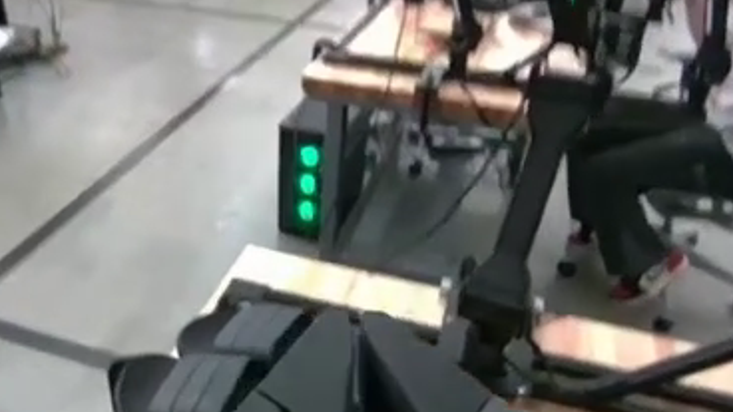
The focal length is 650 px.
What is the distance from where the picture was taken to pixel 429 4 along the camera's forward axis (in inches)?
99.10

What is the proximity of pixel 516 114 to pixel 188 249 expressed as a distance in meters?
1.388

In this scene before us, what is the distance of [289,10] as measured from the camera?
5.388 metres

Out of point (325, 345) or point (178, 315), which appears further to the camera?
point (178, 315)

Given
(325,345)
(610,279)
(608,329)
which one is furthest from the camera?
(610,279)

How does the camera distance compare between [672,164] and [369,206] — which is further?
[369,206]

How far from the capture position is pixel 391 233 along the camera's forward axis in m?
2.682

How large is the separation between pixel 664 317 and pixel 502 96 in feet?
3.637

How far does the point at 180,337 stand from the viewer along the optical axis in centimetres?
66.3

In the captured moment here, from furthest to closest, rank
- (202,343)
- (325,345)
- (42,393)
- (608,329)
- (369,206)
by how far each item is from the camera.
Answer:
(369,206) > (42,393) > (608,329) > (202,343) > (325,345)

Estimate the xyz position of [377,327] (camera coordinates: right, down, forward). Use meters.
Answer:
(0.001, 0.019, 0.098)

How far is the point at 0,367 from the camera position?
1876 mm

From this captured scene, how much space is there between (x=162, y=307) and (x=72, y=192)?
950 millimetres

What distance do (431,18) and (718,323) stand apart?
1.463 meters

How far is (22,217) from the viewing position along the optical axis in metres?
2.582

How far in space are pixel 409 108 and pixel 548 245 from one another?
1.140 meters

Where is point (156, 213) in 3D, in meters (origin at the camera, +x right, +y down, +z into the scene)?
(-0.906, 0.034, 2.700)

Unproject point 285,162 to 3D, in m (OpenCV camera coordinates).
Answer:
(-0.313, -0.166, 2.455)

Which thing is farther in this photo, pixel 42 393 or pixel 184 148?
pixel 184 148

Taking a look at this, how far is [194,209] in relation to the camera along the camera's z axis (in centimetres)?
273.9

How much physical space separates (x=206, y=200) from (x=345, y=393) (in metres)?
2.847

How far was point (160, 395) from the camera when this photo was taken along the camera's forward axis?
55.4 cm

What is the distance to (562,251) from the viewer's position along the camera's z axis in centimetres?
262.9
